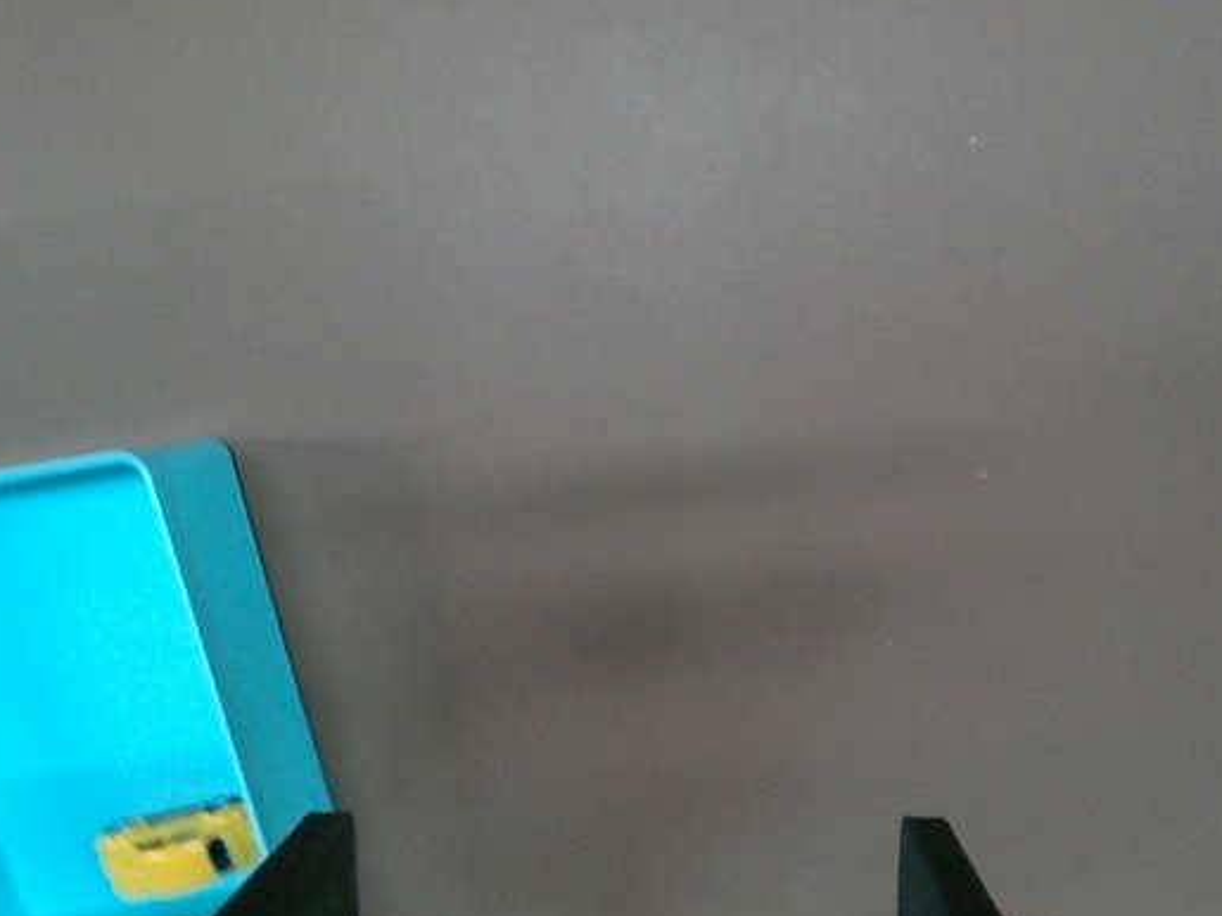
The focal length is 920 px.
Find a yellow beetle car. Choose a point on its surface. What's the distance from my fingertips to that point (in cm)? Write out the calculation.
Where the fingertips would meet: pixel (632, 832), depth ≈ 16.4 cm
Yellow beetle car: pixel (172, 853), depth ≈ 57.3 cm
Ahead = object depth - fingertip depth = 57.3 - 16.4 = 40.9 cm
Right of the fingertips ≈ -31.6 cm
Down from the fingertips ≈ 16.9 cm
Straight-line distance = √(ahead² + right² + down²) = √(40.9² + (-31.6)² + 16.9²) = 54.4 cm
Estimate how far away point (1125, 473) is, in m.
0.565
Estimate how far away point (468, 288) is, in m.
0.532
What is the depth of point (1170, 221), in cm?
53.1
